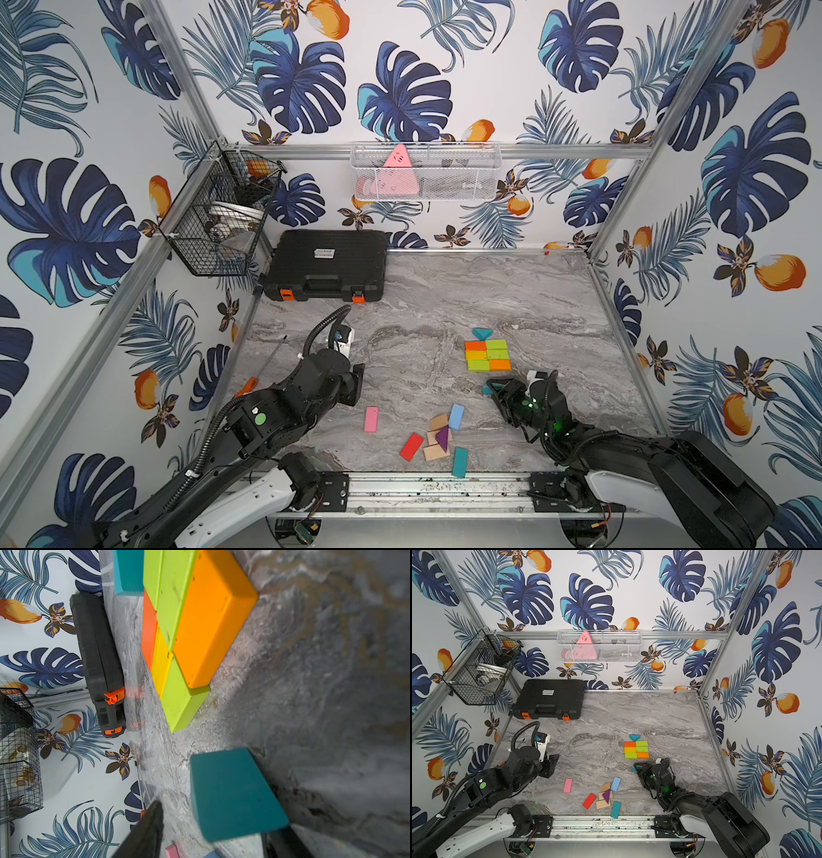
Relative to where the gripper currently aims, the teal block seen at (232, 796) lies 0.007 meters to the right and 0.025 meters up.
